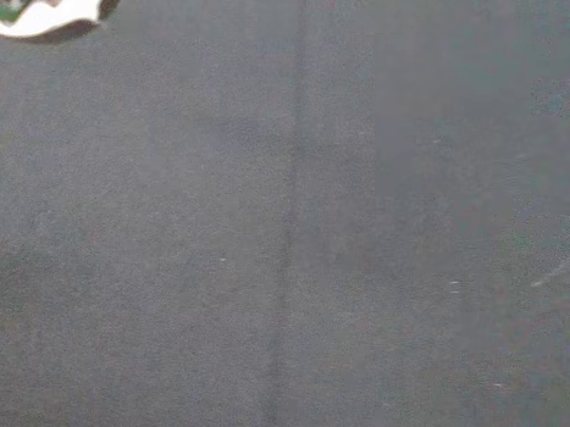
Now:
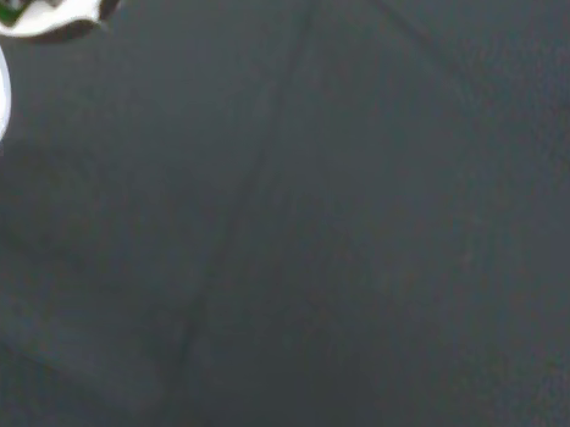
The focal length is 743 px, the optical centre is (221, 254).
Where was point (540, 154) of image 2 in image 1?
out of view
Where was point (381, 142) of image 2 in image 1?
[455, 113]
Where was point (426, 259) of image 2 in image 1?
out of view
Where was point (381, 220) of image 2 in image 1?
[497, 212]
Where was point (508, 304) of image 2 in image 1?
out of view
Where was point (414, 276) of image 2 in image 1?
out of view
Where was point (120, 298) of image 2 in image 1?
out of view
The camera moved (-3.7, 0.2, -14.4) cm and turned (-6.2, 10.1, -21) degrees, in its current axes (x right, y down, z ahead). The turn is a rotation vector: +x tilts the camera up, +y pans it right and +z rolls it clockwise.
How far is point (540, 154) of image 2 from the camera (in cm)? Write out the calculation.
Same point in image 1: out of view, so can't triangulate
Estimated depth ≈ 68.0 cm
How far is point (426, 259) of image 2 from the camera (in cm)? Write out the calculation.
Same point in image 1: out of view, so can't triangulate
Estimated depth ≈ 54.3 cm
